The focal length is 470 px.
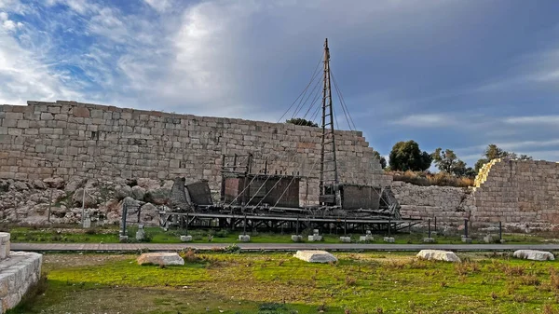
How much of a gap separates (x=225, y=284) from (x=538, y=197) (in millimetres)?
28148

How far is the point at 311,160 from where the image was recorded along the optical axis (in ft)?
82.8

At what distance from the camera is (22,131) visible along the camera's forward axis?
21203mm

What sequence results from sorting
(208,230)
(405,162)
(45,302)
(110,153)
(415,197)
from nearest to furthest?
(45,302) < (208,230) < (110,153) < (415,197) < (405,162)

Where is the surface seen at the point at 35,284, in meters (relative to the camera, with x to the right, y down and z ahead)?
(-3.37, 1.77, 6.45)

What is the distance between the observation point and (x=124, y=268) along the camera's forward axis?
8469 mm

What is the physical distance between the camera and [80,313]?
18.2 feet

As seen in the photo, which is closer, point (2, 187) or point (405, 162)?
point (2, 187)

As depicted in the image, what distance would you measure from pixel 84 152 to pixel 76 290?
54.0ft

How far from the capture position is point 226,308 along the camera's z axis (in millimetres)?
5926

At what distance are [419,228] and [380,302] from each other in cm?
1879

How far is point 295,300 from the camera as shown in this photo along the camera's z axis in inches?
256

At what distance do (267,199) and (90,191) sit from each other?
818 cm

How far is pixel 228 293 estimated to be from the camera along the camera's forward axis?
689 cm

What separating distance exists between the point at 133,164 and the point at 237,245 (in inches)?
459

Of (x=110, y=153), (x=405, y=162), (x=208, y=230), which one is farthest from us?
(x=405, y=162)

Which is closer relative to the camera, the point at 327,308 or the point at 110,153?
the point at 327,308

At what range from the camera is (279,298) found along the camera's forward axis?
662cm

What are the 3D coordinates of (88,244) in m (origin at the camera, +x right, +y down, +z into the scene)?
(-4.82, 2.21, 11.77)

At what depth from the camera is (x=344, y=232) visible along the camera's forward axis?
1870 centimetres

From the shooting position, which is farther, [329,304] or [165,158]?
[165,158]

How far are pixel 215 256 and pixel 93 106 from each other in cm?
1479

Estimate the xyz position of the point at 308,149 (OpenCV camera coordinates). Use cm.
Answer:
(159, -40, 2530)
